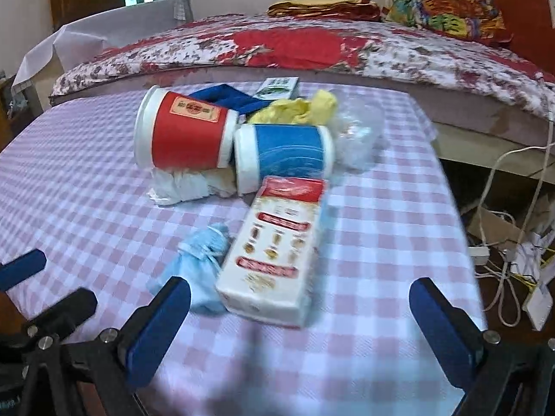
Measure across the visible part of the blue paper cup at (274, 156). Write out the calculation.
Real span ≈ 8.5 cm
Opposite edges: (234, 160), (333, 151)
Span in pixels = √((333 - 234)² + (160 - 151)²) = 99 px
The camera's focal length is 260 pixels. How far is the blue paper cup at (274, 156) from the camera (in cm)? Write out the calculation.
Distance from the camera = focal length × real span / span in pixels = 260 × 8.5 / 99 = 22.3 cm
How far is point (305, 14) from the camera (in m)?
0.943
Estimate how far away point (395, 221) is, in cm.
21.8
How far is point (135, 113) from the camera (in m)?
0.439
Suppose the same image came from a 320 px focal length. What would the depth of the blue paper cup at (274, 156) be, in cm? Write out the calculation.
Distance from the camera = focal length × real span / span in pixels = 320 × 8.5 / 99 = 27.5 cm
